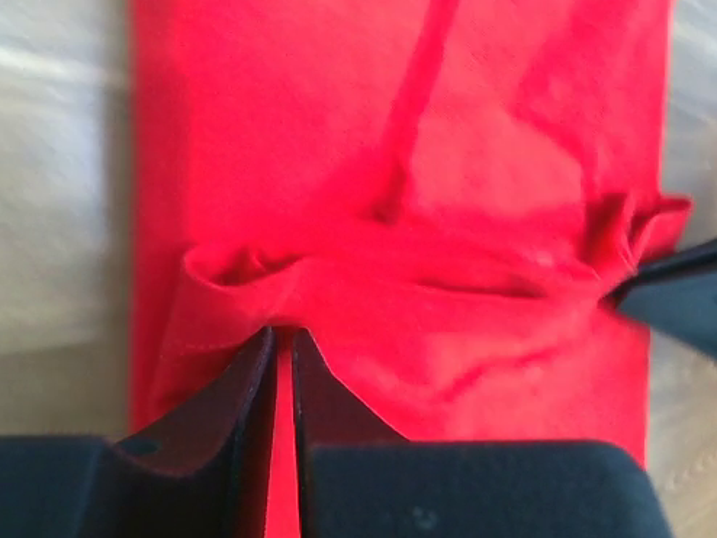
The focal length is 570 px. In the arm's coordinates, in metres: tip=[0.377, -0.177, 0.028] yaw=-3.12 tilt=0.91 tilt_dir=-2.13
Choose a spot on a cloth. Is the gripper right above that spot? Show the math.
Cloth: pixel (399, 113)
Going straight down, the gripper lands at: (269, 336)
Error right in the image ≈ 0.039 m
Error up in the image ≈ 0.060 m
Image right, in the arm's axes = (cos(yaw), sin(yaw)) = (cos(-3.12), sin(-3.12)) = (-1.000, -0.022)
Image up, in the arm's axes = (-sin(yaw), cos(yaw)) = (0.022, -1.000)
Move = error right × image right + error up × image up = 0.039 × (-1.000, -0.022) + 0.060 × (0.022, -1.000) = (-0.038, -0.061) m
Target = tip + move = (0.377, -0.177) + (-0.038, -0.061) = (0.339, -0.238) m
Length of the move = √((-0.038)² + (-0.061)²) = 0.072 m
Lined up (within 0.02 m)? 0.072 ≥ 0.02, so no
